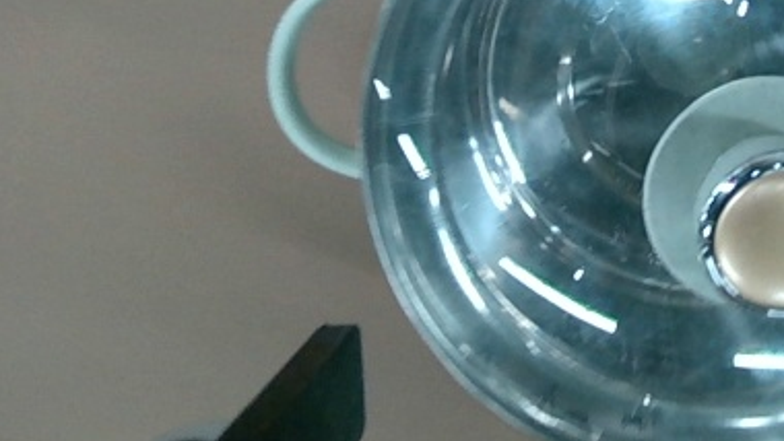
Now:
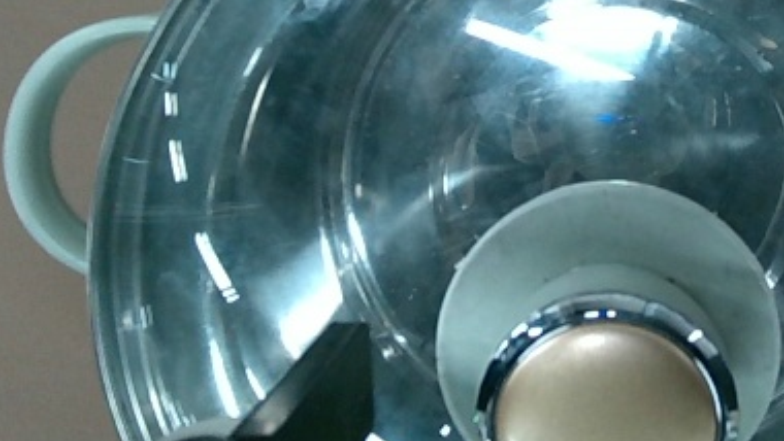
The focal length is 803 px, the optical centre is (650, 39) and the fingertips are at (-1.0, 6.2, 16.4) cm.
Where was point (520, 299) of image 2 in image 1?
[707, 165]
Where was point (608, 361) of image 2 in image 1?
out of view
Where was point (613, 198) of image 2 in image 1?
[769, 88]
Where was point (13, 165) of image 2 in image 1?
[279, 97]
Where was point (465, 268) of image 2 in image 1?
[663, 145]
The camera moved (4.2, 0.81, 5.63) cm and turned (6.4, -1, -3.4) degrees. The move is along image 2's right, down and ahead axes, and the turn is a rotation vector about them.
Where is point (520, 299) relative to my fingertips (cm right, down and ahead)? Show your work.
In image 1: (707, 165)
Lens distortion: small
With the camera's turn undone = (707, 165) rotated by (-6.4, 1, 3.4) degrees = (712, 263)
Disparity in x = 712 - 520 = 192 px
Pixels from centre = 712 - 650 = 62 px
Depth = (focal length * move right - pixels from centre * move ahead) / disparity = (803 * 4.2 - 62 * 5.63) / 192 = (3372.6 - 349.06) / 192 = 3023.54 / 192 = 15.7 cm
Right of the camera = (x - centre x) * depth / focal length = (520 - 650) * 15.7 / 803 = -2.5 cm
Down from the camera = (y - centre y) * depth / focal length = (299 - 39) * 15.7 / 803 = 5.1 cm
Offset = (right, down, depth) - fingertips = (-2.5, 5.1, 15.7) - (-1.0, 6.2, 16.4) = (-1.5, -1.1, -0.7) cm
Would closing now pinch that exact spot? maybe
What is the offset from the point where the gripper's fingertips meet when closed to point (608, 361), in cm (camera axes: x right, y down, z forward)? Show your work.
In image 1: out of view, so can't triangulate
Estimated depth ≈ 13.1 cm
Right of the camera = (x - centre x) * depth / focal length = (608 - 650) * 13.1 / 803 = -0.7 cm
Down from the camera = (y - centre y) * depth / focal length = (361 - 39) * 13.1 / 803 = 5.3 cm
Offset = (right, down, depth) - fingertips = (-0.7, 5.3, 13.1) - (-1.0, 6.2, 16.4) = (0.3, -0.9, -3.3) cm
Would closing now pinch that exact spot? maybe
